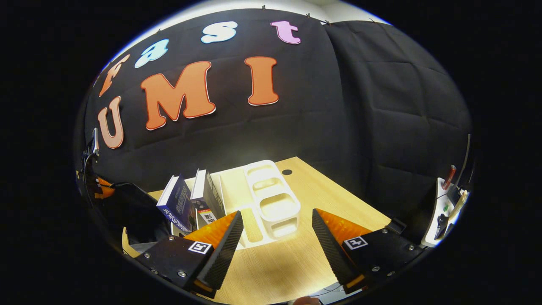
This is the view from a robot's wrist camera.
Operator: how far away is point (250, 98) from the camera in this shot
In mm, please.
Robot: 544
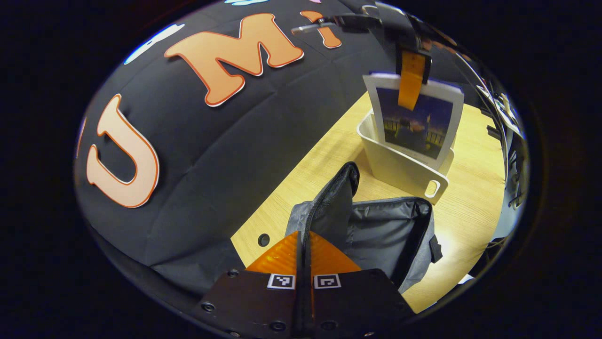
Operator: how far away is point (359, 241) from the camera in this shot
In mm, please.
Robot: 307
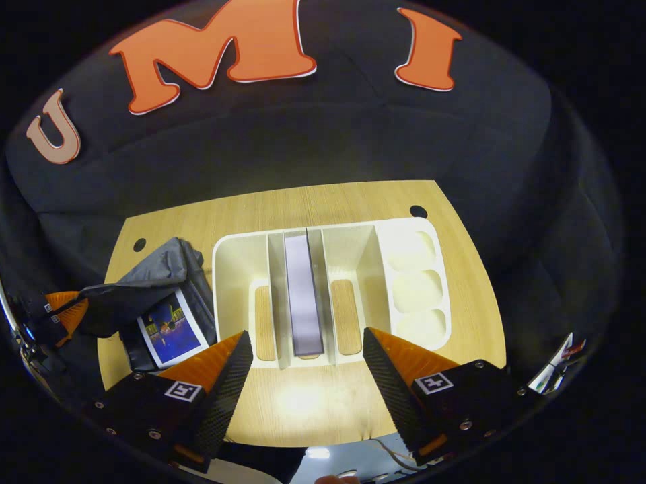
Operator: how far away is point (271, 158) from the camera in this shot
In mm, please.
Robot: 464
